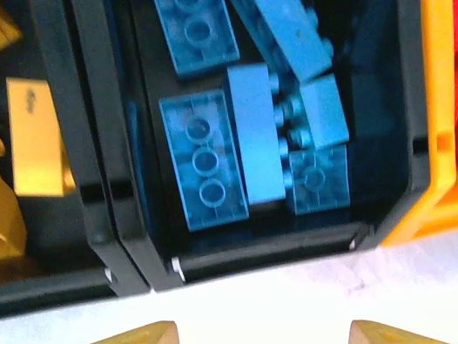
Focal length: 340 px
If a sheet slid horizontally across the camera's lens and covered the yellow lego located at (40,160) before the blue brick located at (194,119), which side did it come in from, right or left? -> left
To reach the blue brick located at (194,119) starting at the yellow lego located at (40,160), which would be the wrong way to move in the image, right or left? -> left
